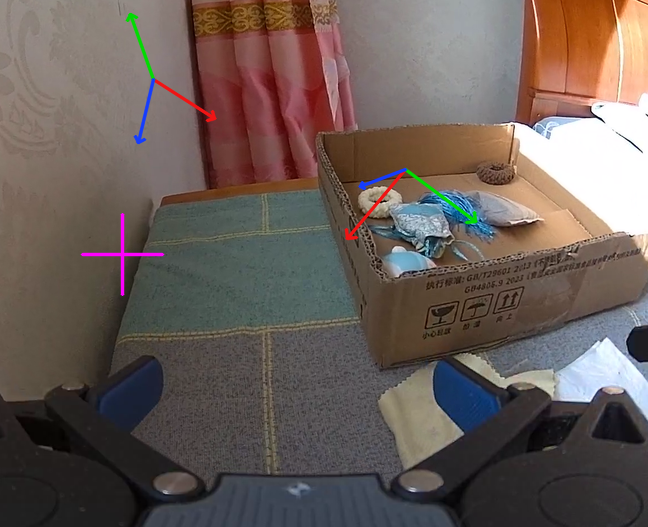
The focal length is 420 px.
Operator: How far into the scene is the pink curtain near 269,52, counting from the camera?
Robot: approximately 72.2 cm
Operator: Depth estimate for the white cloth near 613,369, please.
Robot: approximately 23.7 cm
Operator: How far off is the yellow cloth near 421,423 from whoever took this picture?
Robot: approximately 21.7 cm
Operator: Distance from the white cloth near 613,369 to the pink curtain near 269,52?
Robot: approximately 74.6 cm
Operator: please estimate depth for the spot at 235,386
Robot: approximately 25.4 cm
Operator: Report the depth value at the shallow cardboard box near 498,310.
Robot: approximately 24.7 cm
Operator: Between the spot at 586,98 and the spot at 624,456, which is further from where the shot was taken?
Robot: the spot at 586,98
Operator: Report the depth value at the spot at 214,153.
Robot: approximately 79.6 cm
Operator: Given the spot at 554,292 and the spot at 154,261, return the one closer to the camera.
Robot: the spot at 554,292
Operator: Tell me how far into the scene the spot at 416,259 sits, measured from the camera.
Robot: approximately 25.8 cm
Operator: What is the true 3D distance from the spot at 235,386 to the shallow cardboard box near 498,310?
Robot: approximately 17.3 cm
